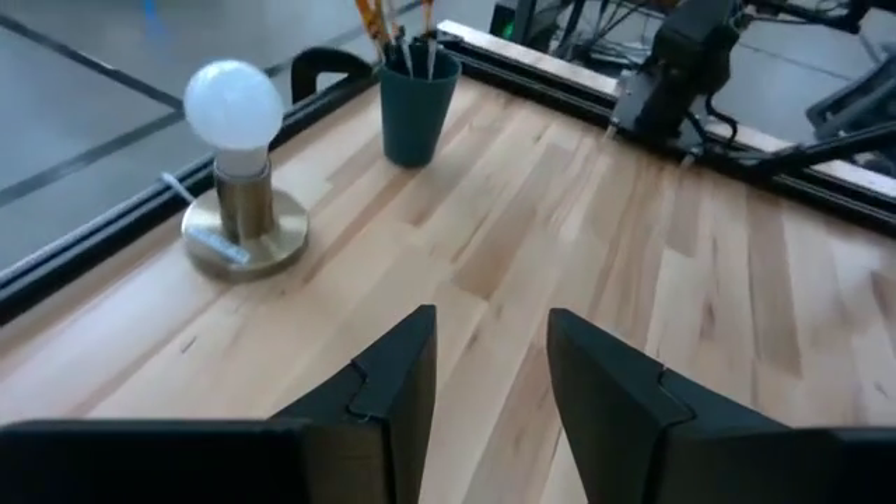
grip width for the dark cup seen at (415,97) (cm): 6.6
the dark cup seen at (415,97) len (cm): 12.0
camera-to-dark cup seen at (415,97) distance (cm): 42.3
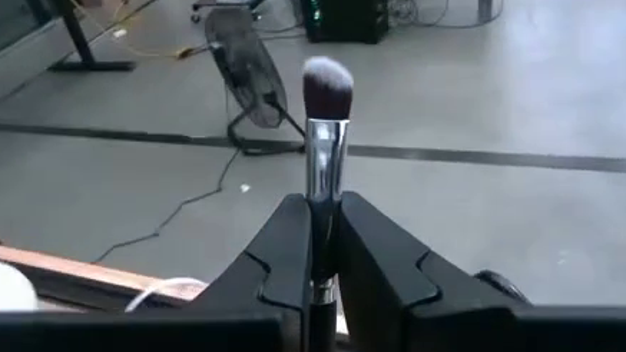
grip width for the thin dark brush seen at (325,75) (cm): 1.0
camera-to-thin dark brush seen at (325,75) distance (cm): 9.9
